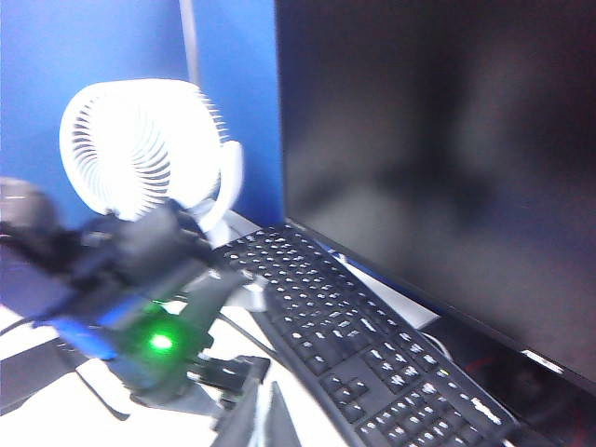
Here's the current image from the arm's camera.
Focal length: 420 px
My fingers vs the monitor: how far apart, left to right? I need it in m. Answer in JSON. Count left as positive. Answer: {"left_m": -0.109}
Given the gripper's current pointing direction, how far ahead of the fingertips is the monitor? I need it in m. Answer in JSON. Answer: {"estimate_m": 0.261}
